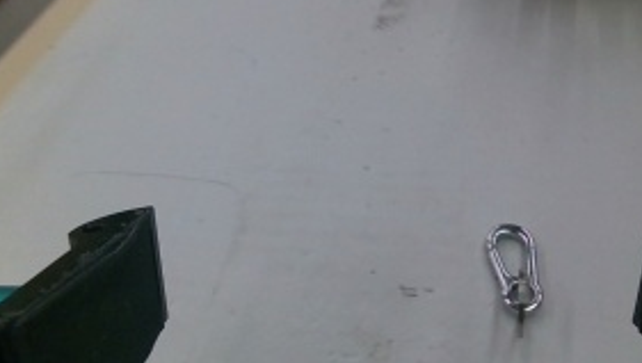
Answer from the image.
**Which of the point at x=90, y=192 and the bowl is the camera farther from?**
bowl not found

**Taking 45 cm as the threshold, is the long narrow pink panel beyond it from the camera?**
not in this picture

